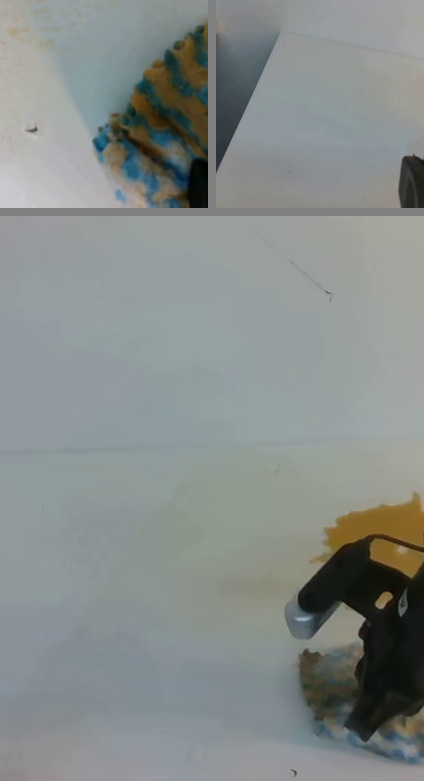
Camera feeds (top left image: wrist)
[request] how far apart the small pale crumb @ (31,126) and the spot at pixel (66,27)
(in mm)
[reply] 60
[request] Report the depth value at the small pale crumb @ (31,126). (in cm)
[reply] 15.4
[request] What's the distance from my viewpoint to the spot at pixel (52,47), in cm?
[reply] 14.3
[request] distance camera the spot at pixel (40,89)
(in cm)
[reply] 14.8
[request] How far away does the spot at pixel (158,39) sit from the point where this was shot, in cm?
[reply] 14.0
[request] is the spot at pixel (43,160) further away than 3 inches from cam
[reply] yes
